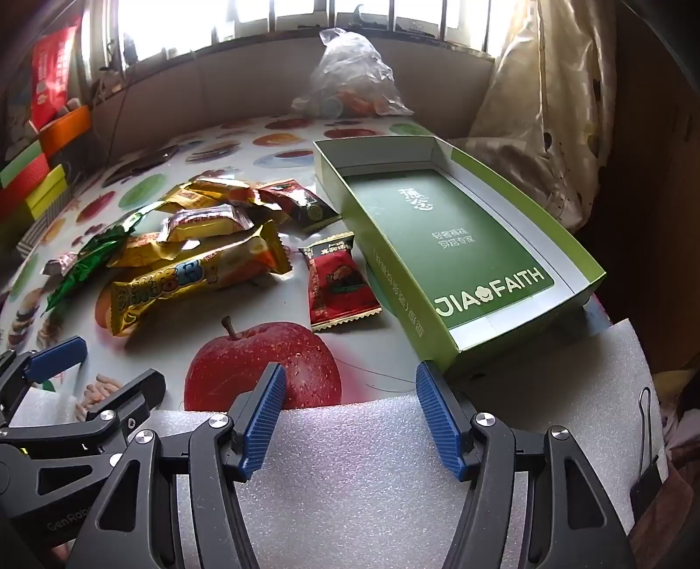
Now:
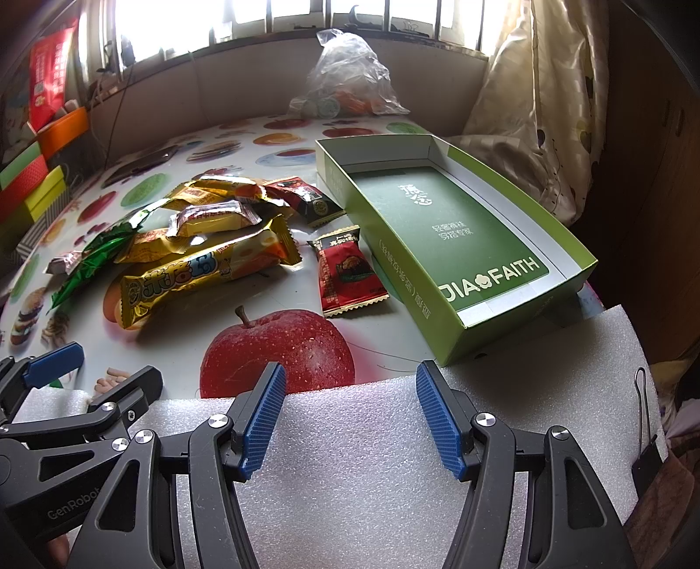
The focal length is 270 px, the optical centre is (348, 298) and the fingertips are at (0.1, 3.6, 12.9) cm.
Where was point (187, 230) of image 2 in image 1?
[178, 235]
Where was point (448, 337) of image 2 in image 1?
[442, 357]
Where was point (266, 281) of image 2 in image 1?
[255, 290]
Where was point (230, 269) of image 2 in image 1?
[217, 278]
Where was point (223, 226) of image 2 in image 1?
[215, 231]
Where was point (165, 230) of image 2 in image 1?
[156, 234]
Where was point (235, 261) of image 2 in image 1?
[223, 269]
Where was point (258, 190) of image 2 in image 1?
[252, 194]
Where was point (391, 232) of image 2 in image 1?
[385, 241]
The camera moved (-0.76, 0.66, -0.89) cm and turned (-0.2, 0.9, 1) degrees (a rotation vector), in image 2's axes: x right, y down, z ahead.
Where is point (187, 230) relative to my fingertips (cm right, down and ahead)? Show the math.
Match in image 1: (178, 235)
Lens distortion: too large to triangulate
Estimated depth: about 17.5 cm
Right of the camera: about -12.3 cm
Down from the camera: about -5.2 cm
Offset = (right, down, depth) - fingertips = (-12.3, -5.2, 17.5) - (0.1, 3.6, 12.9) = (-12.4, -8.8, 4.6) cm
Between the fingers? no
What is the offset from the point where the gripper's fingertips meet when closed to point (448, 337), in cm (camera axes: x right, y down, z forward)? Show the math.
Match in image 1: (442, 357)
Lens distortion: too large to triangulate
Estimated depth: about 11.6 cm
Right of the camera: about 4.5 cm
Down from the camera: about 1.8 cm
Offset = (right, down, depth) - fingertips = (4.5, 1.8, 11.6) - (0.1, 3.6, 12.9) = (4.4, -1.8, -1.3) cm
Between the fingers? no
